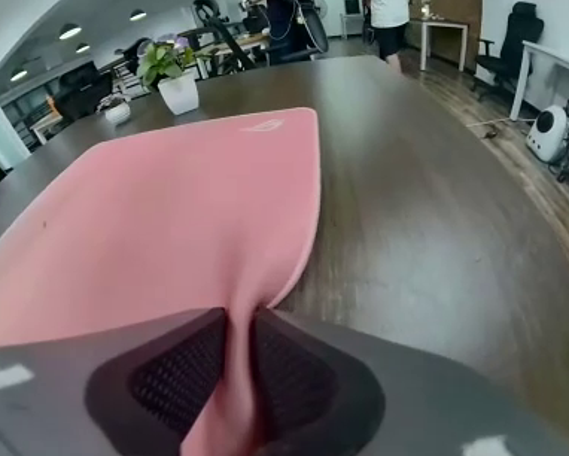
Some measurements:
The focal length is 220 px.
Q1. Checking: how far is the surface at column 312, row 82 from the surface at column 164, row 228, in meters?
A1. 0.392m

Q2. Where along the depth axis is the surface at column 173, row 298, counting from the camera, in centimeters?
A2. 12.2cm

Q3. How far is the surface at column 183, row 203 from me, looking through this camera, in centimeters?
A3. 16.0cm

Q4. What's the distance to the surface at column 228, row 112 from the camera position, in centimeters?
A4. 33.7cm

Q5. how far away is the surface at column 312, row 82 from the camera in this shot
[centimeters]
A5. 37.9cm

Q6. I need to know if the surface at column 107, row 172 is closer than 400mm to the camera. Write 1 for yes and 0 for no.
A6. 1

